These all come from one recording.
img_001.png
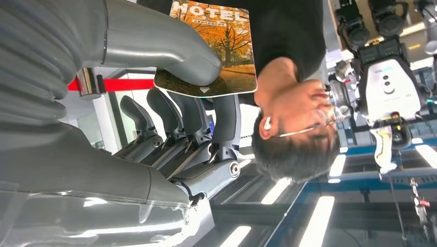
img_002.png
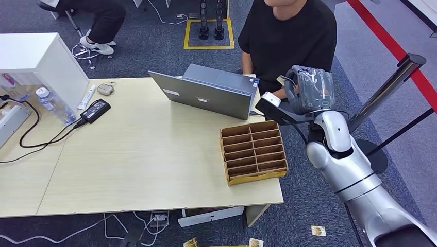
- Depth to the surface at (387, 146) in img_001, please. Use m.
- Roughly 1.4 metres.
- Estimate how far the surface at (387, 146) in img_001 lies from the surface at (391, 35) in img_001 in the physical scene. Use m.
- Roughly 0.7 metres.
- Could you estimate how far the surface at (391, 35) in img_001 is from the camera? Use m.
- Estimated at 1.3 metres.
